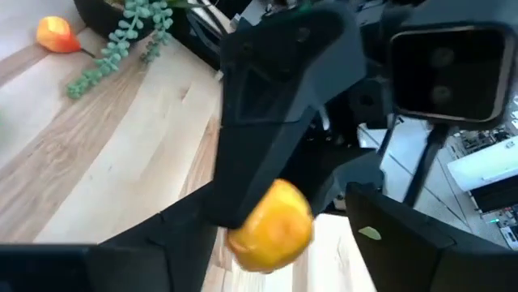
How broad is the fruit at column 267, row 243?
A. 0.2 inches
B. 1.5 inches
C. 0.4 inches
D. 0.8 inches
D.

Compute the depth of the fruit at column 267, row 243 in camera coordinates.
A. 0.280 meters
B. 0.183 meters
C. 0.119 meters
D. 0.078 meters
D.

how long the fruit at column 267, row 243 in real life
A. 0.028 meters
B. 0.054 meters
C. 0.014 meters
A.

